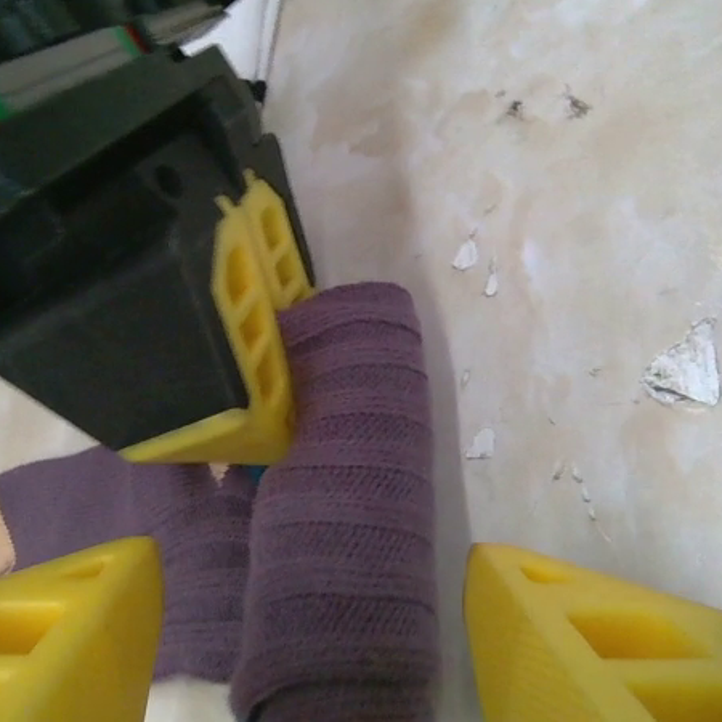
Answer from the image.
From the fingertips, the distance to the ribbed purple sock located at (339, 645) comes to 20 millimeters.
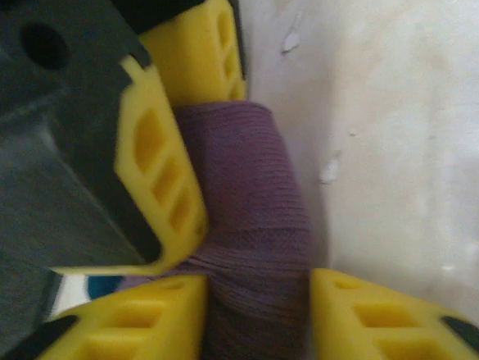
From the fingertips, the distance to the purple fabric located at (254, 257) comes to 12 millimeters.
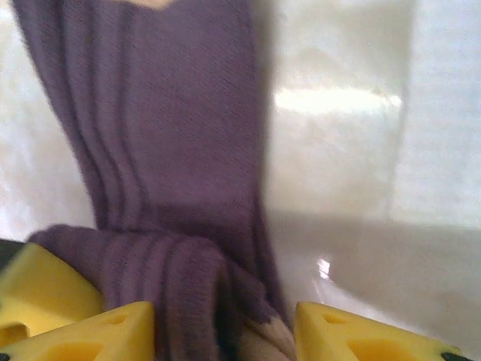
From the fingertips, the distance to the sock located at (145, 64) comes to 83 millimeters.
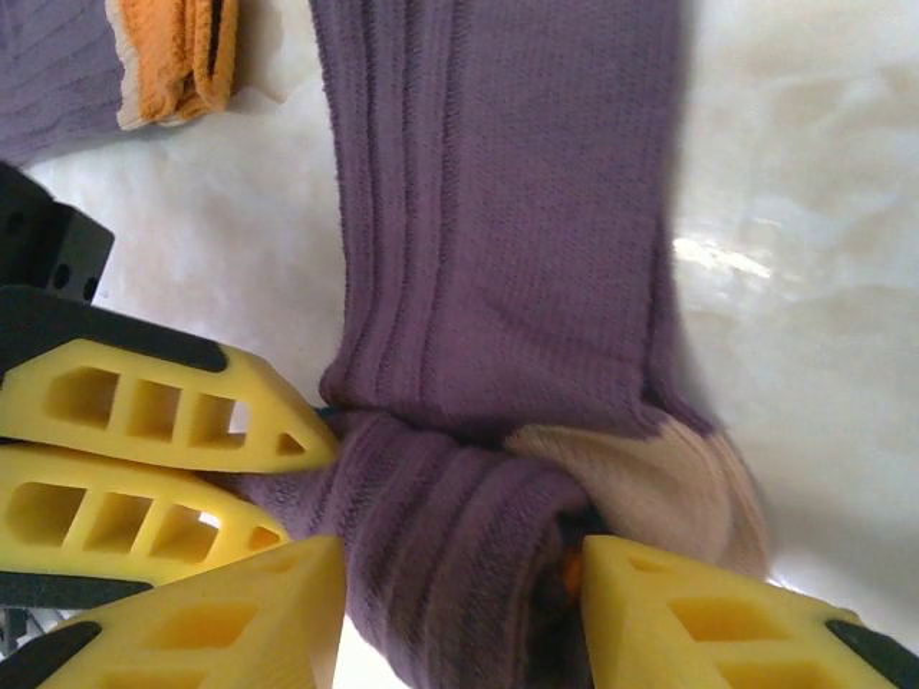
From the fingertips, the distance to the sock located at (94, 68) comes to 213 millimeters.
